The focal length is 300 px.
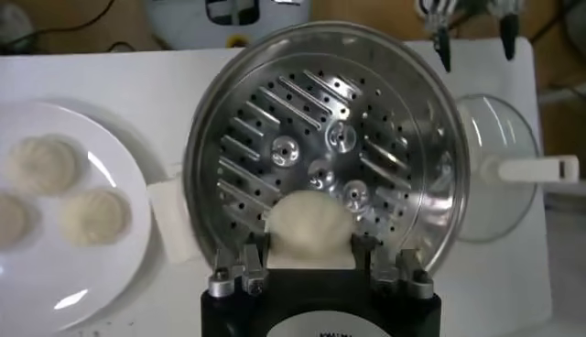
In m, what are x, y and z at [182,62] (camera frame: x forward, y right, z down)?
(0.467, -0.178, -0.167)

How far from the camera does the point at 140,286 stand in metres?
0.46

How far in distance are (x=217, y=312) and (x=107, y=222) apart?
375 millimetres

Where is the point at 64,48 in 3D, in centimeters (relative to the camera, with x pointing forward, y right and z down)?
(110.3, -86.2, -44.8)

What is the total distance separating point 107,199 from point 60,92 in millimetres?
169

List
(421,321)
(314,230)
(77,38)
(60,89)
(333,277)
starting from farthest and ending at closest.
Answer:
(77,38) → (60,89) → (314,230) → (333,277) → (421,321)

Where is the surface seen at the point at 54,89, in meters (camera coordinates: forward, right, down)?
(0.428, -0.349, -0.116)

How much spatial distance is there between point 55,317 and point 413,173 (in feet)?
1.77

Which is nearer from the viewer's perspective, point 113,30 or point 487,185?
point 487,185

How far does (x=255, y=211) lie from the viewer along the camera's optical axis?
0.35 metres

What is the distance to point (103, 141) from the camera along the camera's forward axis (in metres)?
0.42

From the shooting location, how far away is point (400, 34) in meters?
1.39

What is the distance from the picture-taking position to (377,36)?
30.0 cm

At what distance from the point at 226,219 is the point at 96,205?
0.21 meters

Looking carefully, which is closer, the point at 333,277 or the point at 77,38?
the point at 333,277

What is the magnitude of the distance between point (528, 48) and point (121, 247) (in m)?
0.85

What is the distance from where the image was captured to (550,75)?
1.58 meters

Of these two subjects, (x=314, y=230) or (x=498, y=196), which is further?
(x=498, y=196)

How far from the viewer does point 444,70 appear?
0.57m

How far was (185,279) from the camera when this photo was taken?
1.551 feet

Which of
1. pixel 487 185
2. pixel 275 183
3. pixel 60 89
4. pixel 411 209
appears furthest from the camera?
pixel 487 185

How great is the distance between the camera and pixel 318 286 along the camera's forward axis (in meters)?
0.15

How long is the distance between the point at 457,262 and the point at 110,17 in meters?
1.39
